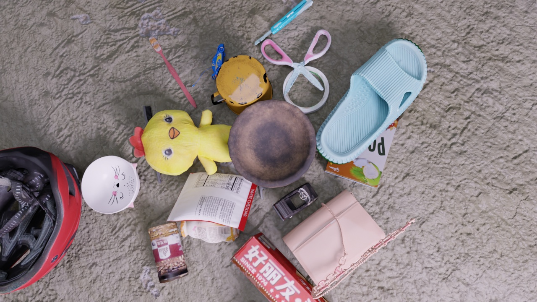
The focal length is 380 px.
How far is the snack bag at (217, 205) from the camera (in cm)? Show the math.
Opposite edges: (177, 197), (250, 207)
Actual size ≈ 13.9 cm
Apparent size = √((250 - 177)² + (207 - 197)²) = 74 px
Distance = focal length × actual size / apparent size = 380 × 13.9 / 74 = 71.4 cm
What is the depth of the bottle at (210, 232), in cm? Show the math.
Opposite edges: (180, 225), (237, 237)
Actual size ≈ 11.2 cm
Apparent size = √((237 - 180)² + (237 - 225)²) = 58 px
Distance = focal length × actual size / apparent size = 380 × 11.2 / 58 = 73.4 cm
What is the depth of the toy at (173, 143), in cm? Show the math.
Opposite edges: (128, 139), (228, 139)
Actual size ≈ 19.5 cm
Apparent size = 228 - 128 = 100 px
Distance = focal length × actual size / apparent size = 380 × 19.5 / 100 = 74.1 cm
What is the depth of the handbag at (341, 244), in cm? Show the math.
Opposite edges: (315, 298), (413, 219)
Actual size ≈ 21.5 cm
Apparent size = √((413 - 315)² + (298 - 219)²) = 126 px
Distance = focal length × actual size / apparent size = 380 × 21.5 / 126 = 64.8 cm
